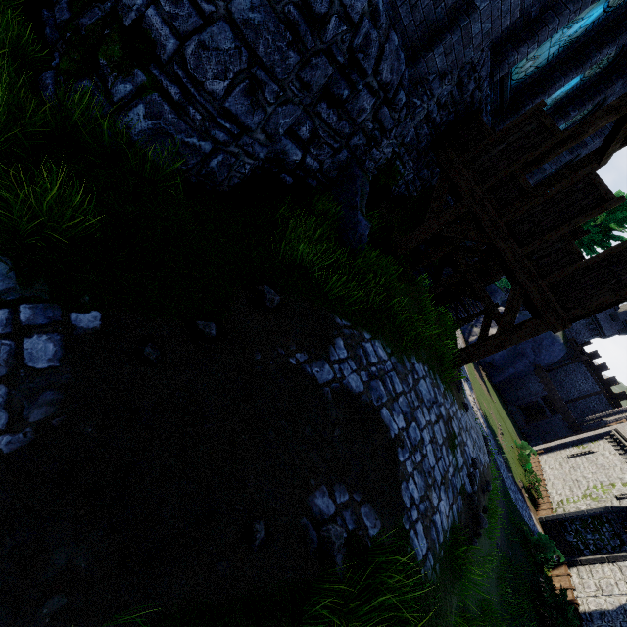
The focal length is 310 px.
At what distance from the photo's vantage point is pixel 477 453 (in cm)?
793

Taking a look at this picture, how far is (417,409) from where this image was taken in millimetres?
5570

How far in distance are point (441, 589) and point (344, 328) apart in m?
3.81

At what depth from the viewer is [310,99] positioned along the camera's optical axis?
5012mm

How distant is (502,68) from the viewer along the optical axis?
841 centimetres

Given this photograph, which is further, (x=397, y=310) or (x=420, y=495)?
(x=397, y=310)

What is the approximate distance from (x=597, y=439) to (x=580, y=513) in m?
13.3

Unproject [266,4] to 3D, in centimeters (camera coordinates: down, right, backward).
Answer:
(-370, -56, -376)

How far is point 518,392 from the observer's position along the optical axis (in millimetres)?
41250

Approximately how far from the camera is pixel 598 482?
2470 cm

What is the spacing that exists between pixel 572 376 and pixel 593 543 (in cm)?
2866

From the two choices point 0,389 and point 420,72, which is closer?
point 0,389

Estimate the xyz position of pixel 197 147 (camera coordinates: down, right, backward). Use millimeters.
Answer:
(-2317, -1620, -4375)

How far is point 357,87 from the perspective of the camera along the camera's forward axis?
5523 millimetres

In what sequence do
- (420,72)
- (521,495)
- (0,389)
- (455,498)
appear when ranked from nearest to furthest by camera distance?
(0,389)
(455,498)
(420,72)
(521,495)

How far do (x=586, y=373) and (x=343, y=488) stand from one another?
54.6m

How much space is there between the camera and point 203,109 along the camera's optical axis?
4.16m

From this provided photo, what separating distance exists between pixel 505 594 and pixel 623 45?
20007 millimetres

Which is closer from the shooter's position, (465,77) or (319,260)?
(319,260)

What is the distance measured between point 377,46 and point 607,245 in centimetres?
2860

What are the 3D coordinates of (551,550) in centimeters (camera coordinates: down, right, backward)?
(1325, 1331, -1756)

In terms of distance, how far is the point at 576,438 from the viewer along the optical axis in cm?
3212

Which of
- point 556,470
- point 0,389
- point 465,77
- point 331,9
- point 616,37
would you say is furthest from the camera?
point 556,470
